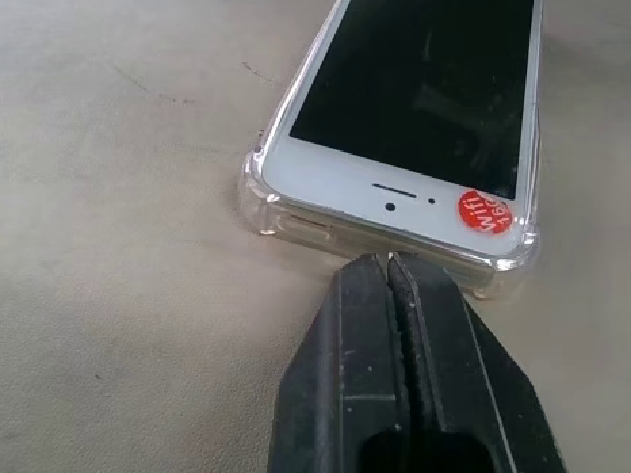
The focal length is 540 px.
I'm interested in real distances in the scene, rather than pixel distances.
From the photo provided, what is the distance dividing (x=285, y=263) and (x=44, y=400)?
4.8cm

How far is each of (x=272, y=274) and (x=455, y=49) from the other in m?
0.078

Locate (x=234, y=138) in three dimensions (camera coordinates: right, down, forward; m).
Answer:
(-0.018, -0.022, 0.124)

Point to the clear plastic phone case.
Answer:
[263,186]

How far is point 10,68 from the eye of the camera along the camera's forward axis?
0.130m

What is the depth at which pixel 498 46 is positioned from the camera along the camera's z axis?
14.0 cm

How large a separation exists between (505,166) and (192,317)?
75mm

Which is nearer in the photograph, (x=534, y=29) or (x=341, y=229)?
(x=341, y=229)

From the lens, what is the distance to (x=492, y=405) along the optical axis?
0.059 m

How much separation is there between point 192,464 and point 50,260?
0.047m

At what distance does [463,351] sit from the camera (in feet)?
0.216

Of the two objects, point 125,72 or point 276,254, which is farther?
point 125,72

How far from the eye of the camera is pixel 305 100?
0.123 meters

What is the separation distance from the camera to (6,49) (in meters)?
0.135

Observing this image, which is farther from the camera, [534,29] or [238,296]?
[534,29]

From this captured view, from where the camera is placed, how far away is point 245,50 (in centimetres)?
14.6

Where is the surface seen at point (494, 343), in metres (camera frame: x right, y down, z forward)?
(0.023, 0.014, 0.069)

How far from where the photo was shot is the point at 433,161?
118 mm
